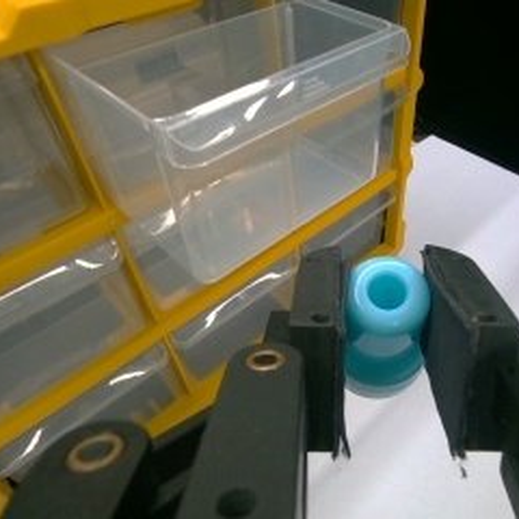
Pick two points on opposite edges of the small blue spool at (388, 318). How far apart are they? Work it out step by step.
Real size ≈ 2.8 cm
Edge pixels: (388, 256), (388, 394)
Size in pixels = 394 − 256 = 138 px
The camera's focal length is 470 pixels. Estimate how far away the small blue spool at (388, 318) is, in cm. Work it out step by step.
Distance = focal length × real size ÷ size in pixels = 470 × 2.8 ÷ 138 = 9.5 cm
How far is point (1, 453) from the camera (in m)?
0.257
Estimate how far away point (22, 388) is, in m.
0.254
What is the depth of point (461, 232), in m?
0.537
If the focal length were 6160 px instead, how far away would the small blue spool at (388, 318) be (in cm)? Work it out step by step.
Distance = focal length × real size ÷ size in pixels = 6160 × 2.8 ÷ 138 = 125.0 cm
